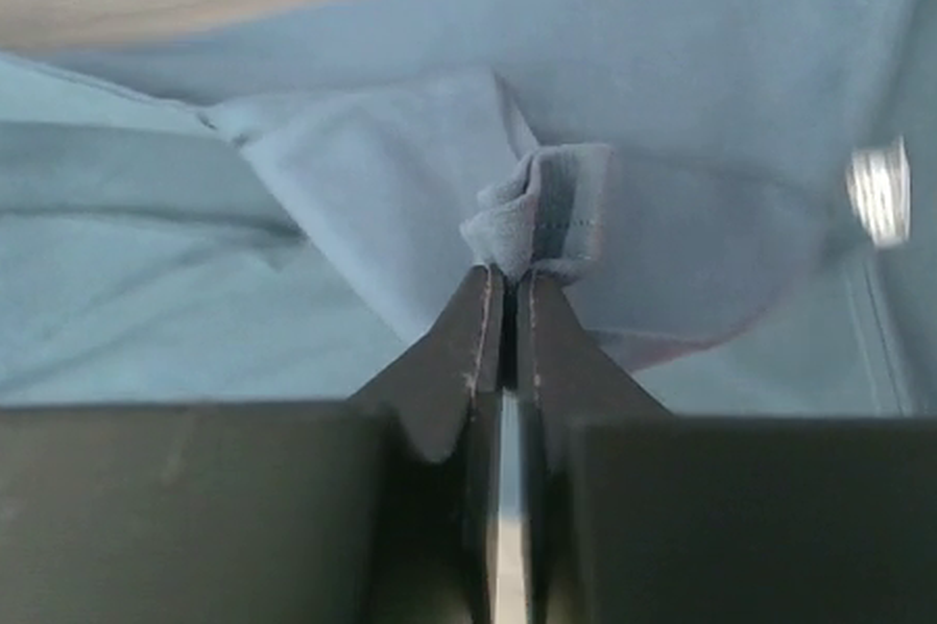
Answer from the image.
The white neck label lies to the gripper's right.
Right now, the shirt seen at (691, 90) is 181 mm from the gripper tips.
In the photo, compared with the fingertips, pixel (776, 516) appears lower.
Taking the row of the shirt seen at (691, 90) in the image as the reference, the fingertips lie below it.
